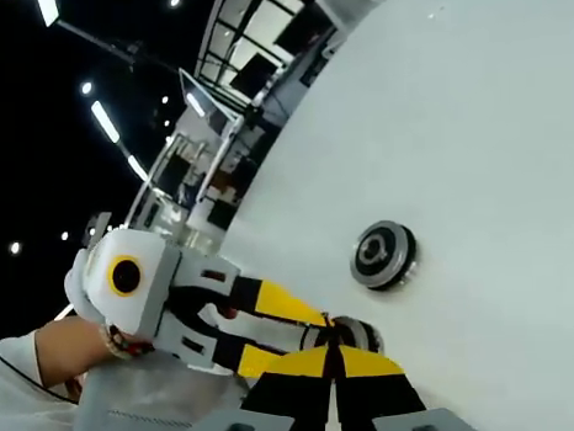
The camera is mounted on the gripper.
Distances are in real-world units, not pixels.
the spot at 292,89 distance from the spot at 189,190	224.1cm
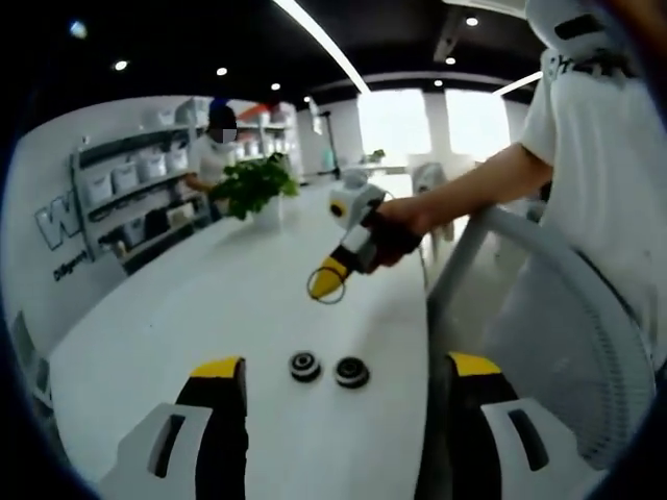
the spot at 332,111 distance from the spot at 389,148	164.3cm
